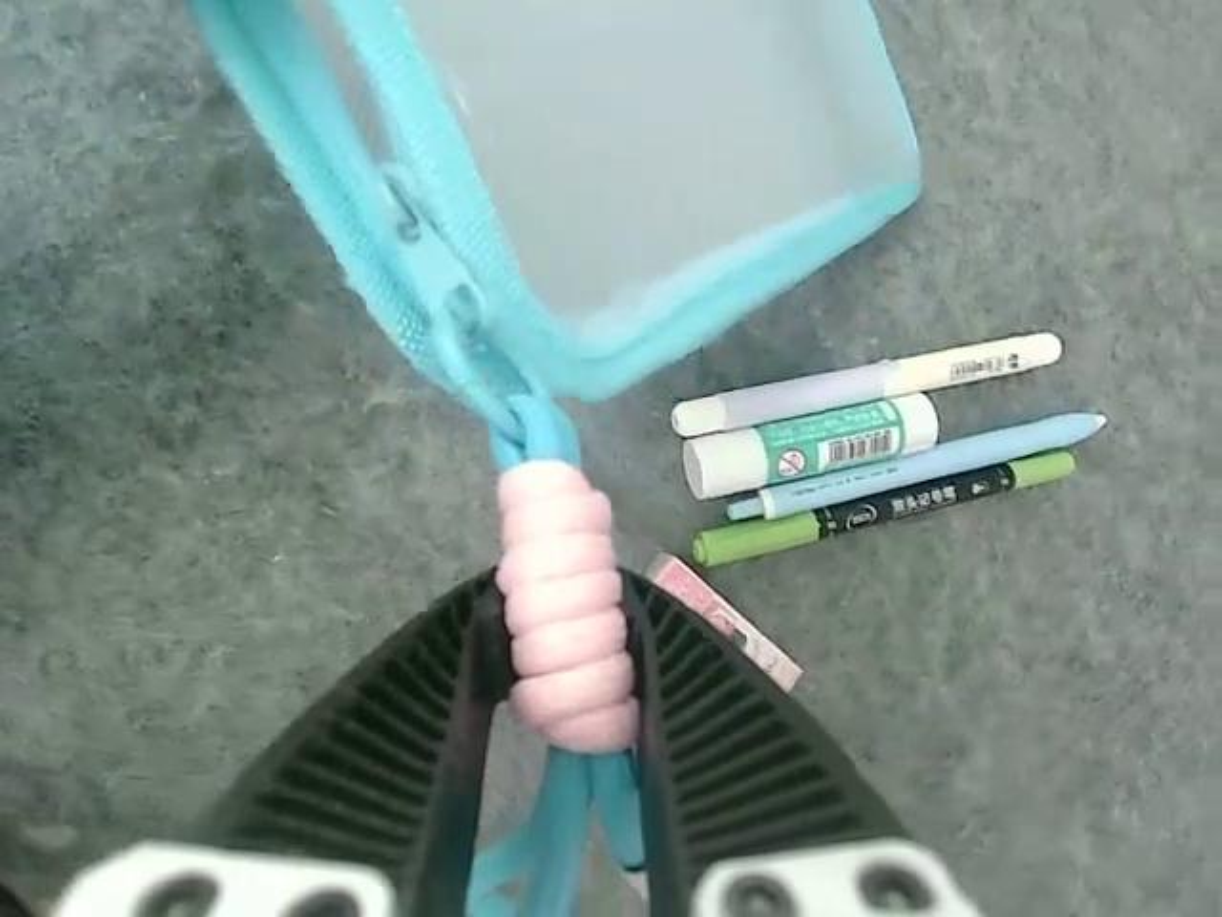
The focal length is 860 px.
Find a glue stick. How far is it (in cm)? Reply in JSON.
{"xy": [812, 449], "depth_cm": 27.2}
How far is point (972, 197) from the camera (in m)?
0.301
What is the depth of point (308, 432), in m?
0.255
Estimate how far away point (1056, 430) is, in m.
0.305
